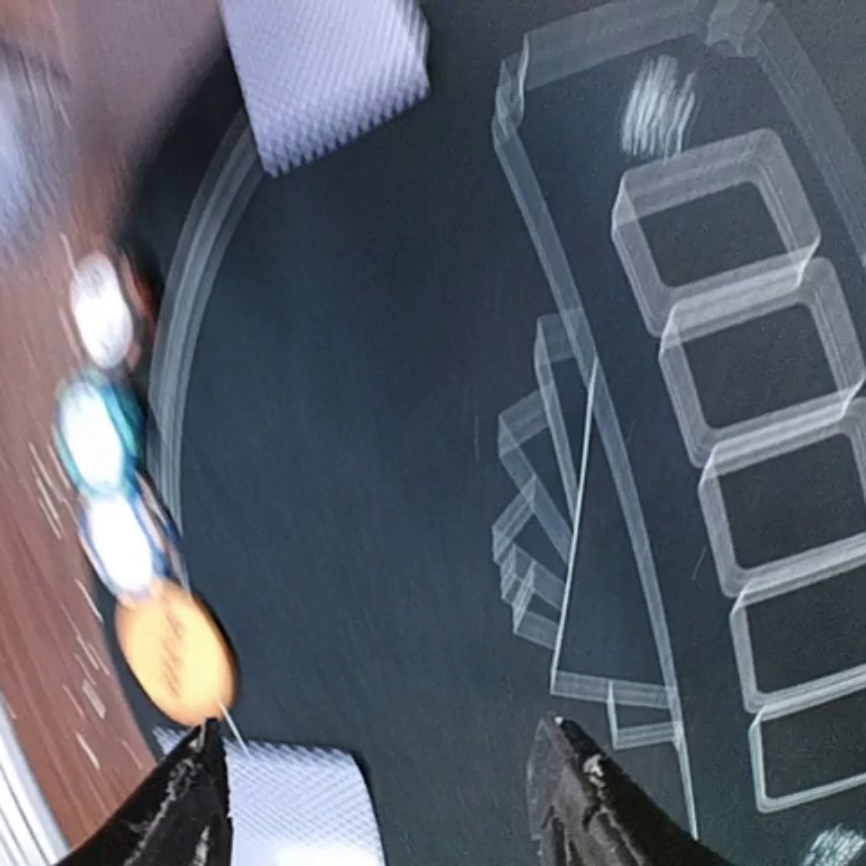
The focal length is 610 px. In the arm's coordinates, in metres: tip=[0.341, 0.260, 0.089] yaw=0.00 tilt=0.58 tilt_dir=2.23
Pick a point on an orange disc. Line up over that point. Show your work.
Orange disc: at (177, 654)
Where the gripper would land: (484, 632)
Gap right in the image ~ -0.108 m
Gap up in the image ~ -0.020 m
Image right, in the arm's axes = (cos(yaw), sin(yaw)) = (cos(0.00), sin(0.00)) = (1.000, 0.000)
Image up, in the arm's axes = (-sin(yaw), cos(yaw)) = (0.000, 1.000)
Move = gap right * image right + gap up * image up = -0.108 * (1.000, 0.000) + (-0.020) * (0.000, 1.000) = (-0.108, -0.020) m
Target = tip + move = (0.341, 0.260) + (-0.108, -0.020) = (0.233, 0.240) m
Length of the move = sqrt((-0.108)**2 + (-0.020)**2) = 0.110 m
Lined up to begin with (within 0.02 m)? 0.110 >= 0.02, so no
